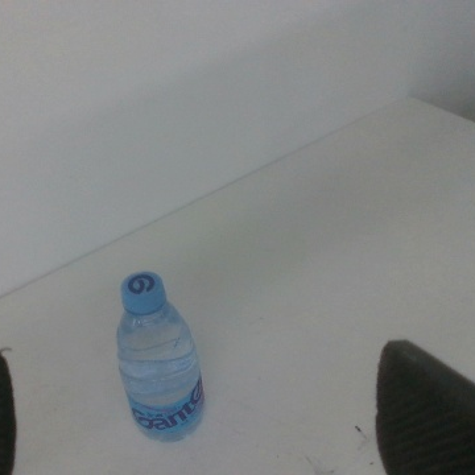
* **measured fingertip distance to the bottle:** 31.0 cm.
